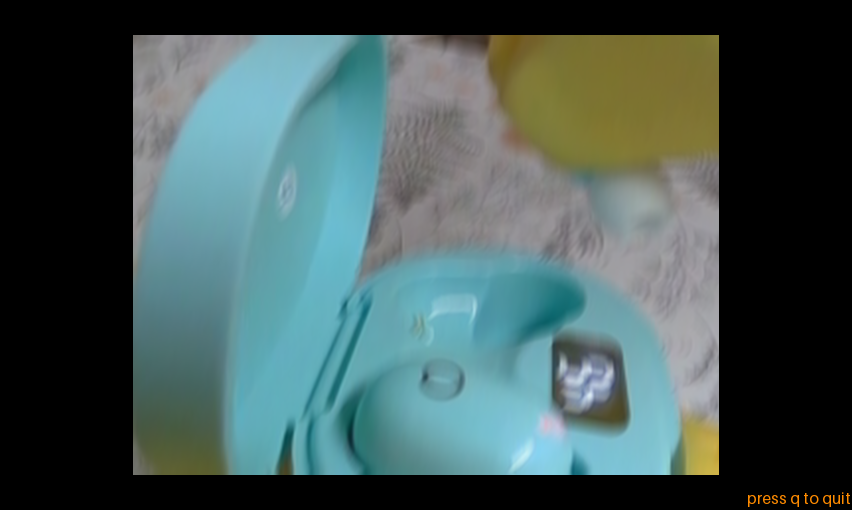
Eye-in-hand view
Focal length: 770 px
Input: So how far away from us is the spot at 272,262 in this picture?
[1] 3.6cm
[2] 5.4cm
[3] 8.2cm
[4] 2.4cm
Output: [3]
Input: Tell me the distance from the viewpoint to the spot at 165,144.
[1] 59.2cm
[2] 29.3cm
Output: [1]
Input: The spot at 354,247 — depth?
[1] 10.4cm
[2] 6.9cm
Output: [1]
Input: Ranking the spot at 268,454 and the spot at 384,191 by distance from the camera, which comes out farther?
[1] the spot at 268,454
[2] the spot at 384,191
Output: [2]
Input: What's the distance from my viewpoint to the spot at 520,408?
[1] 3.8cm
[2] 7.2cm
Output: [2]
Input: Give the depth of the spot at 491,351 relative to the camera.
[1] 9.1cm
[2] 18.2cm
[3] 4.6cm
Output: [1]
